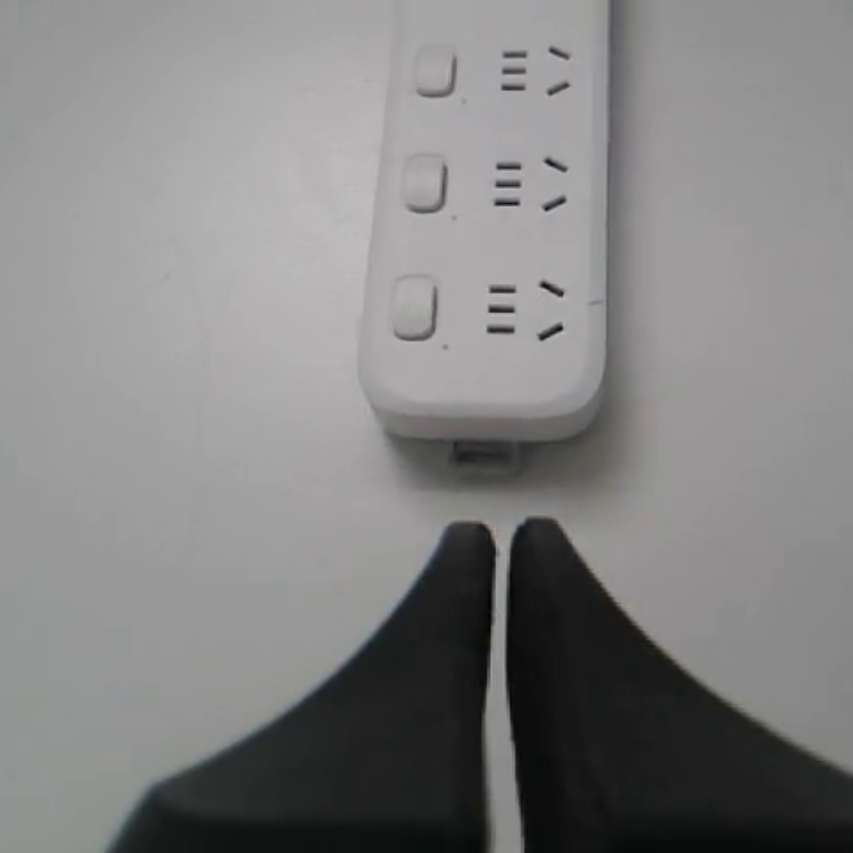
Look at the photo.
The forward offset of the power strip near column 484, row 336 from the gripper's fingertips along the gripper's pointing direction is 13 cm.
